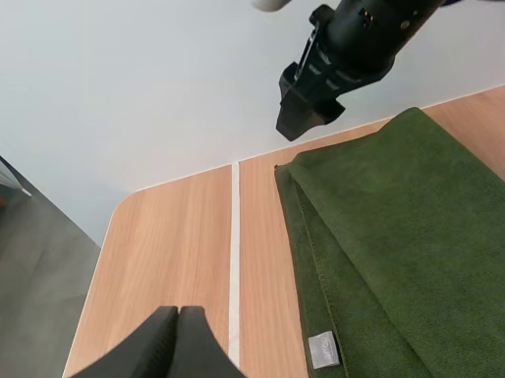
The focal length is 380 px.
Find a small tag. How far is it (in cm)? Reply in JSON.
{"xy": [323, 348], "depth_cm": 35.0}
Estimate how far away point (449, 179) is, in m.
0.414
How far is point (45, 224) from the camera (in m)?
2.033
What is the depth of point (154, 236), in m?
0.552
